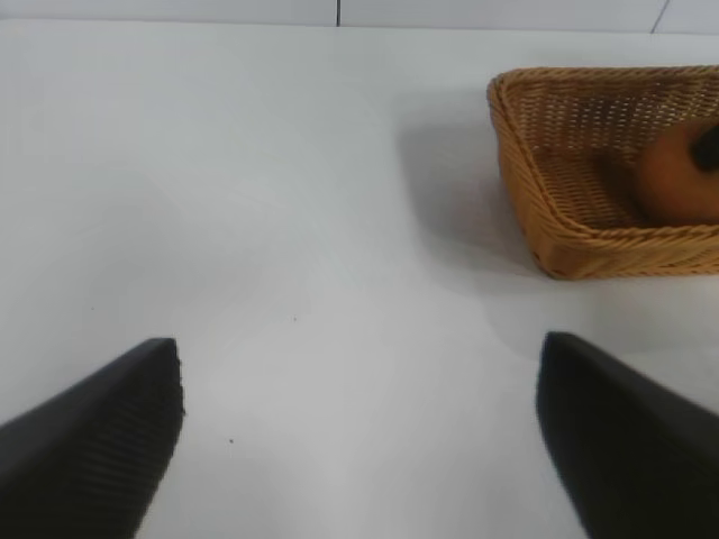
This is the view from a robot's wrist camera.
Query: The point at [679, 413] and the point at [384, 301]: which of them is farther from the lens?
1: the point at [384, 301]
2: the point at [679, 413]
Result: 1
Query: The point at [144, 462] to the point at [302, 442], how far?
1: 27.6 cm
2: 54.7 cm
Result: 1
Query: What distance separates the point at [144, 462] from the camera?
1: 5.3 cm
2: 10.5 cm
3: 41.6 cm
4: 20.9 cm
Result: 2
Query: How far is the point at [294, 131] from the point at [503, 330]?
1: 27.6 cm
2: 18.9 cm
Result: 1
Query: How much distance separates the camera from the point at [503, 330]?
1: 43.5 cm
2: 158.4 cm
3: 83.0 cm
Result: 1
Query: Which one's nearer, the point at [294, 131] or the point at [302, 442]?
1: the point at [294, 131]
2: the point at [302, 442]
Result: 2
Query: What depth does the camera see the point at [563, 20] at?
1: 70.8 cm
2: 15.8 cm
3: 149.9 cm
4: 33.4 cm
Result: 1
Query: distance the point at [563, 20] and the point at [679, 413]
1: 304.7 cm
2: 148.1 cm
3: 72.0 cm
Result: 3
